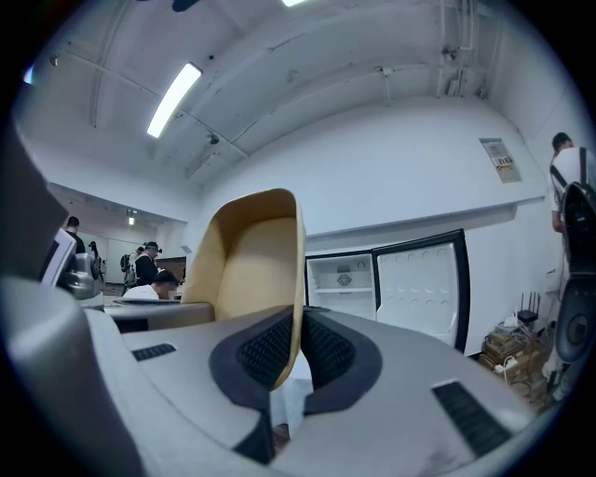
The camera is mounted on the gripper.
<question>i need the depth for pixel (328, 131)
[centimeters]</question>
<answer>155.3</answer>
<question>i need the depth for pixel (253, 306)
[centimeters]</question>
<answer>13.0</answer>
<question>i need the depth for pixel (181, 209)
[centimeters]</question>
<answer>263.8</answer>
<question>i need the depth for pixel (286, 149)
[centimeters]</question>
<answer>184.4</answer>
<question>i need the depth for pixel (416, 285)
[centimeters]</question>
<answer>43.3</answer>
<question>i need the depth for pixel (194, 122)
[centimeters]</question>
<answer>158.7</answer>
